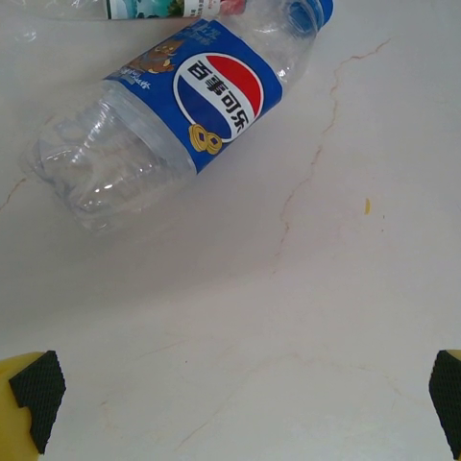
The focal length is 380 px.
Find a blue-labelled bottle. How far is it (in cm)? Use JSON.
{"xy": [137, 134], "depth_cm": 19.4}
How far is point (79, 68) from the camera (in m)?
0.24
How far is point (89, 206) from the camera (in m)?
0.18
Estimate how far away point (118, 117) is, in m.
0.19
